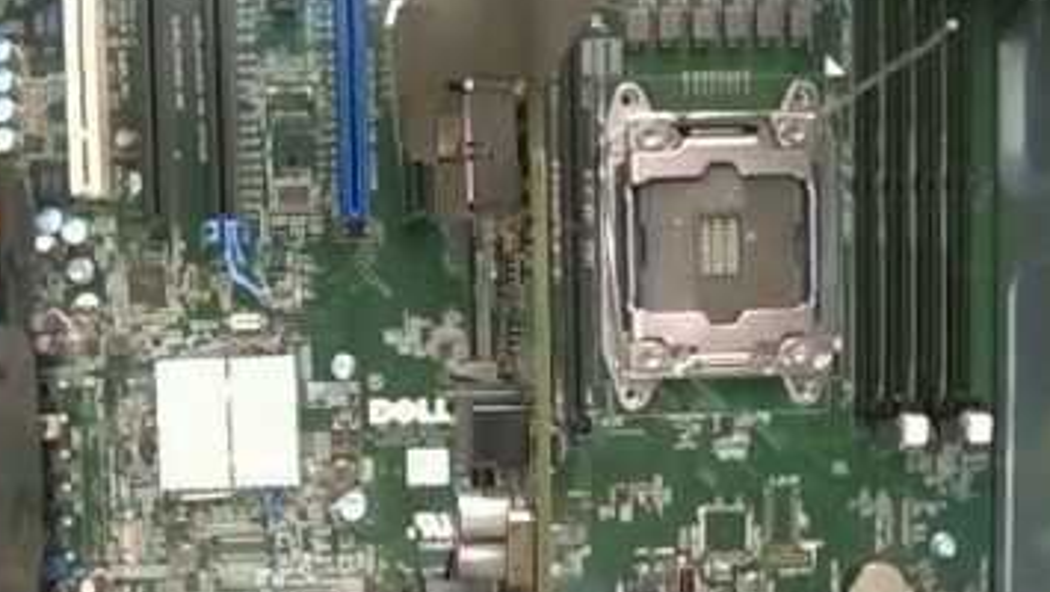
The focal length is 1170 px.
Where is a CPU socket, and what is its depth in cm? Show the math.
Pixel: (717, 270)
Edges: (712, 116), (721, 377)
Span in pixels = sqrt((721 - 712)^2 + (377 - 116)^2) = 261 px
True span: about 8.2 cm
Depth = focal length * true span / span in pixels = 1170 * 8.2 / 261 = 36.8 cm
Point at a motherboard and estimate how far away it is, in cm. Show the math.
Pixel: (279, 300)
Edges: (33, 209), (991, 195)
Span in pixels = sqrt((991 - 33)^2 + (209 - 195)^2) = 958 px
True span: about 30.4 cm
Depth = focal length * true span / span in pixels = 1170 * 30.4 / 958 = 37.1 cm
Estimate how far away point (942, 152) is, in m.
0.370
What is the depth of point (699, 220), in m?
0.370
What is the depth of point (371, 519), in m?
0.376
